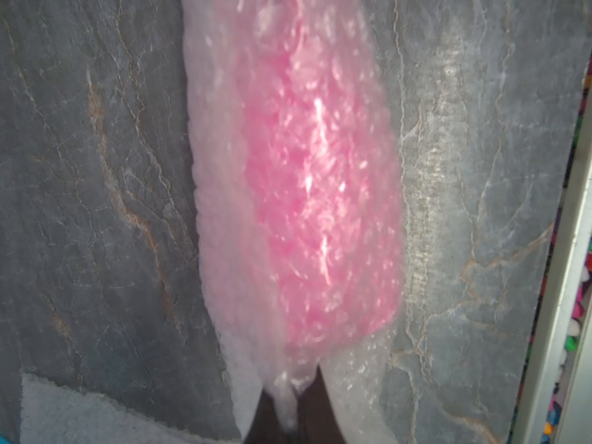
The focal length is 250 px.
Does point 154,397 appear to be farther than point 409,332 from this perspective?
Yes

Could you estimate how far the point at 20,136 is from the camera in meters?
0.17

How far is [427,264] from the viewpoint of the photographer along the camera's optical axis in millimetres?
160

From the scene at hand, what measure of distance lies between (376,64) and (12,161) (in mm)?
265

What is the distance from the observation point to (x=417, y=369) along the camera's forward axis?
17.2 cm

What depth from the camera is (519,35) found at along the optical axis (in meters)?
0.14

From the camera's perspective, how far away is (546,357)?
0.544 feet

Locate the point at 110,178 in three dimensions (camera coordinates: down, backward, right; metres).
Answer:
(-0.029, -0.173, -0.132)

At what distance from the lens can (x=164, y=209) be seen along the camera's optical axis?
0.565 feet

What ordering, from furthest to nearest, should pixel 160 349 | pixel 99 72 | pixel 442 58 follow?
pixel 160 349 → pixel 99 72 → pixel 442 58

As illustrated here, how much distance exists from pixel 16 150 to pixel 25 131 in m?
0.02

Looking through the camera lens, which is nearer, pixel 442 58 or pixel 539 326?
pixel 442 58

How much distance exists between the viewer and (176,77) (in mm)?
157

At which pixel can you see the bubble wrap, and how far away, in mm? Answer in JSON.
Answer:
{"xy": [289, 387], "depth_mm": 73}

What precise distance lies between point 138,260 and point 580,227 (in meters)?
0.29

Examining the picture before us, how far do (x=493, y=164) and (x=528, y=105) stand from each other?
0.108 feet

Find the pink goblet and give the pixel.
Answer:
[313, 193]

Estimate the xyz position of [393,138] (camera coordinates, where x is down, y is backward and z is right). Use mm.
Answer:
(-47, -150, 58)

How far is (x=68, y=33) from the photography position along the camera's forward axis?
159 millimetres
